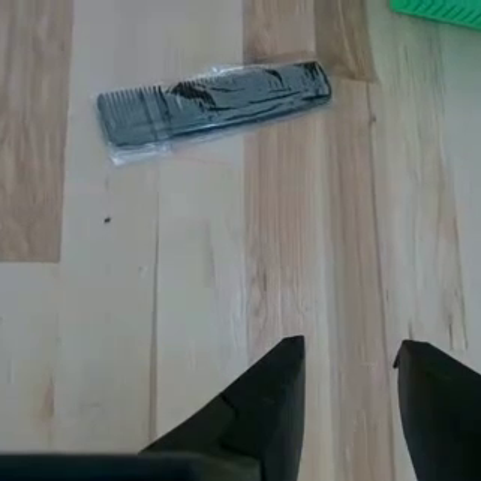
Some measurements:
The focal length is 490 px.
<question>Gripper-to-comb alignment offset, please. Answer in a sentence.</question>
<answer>Translate 6.1 centimetres to the left and 4.9 centimetres up.</answer>
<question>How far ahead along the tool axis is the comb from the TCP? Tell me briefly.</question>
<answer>Looks like 17.9 centimetres.</answer>
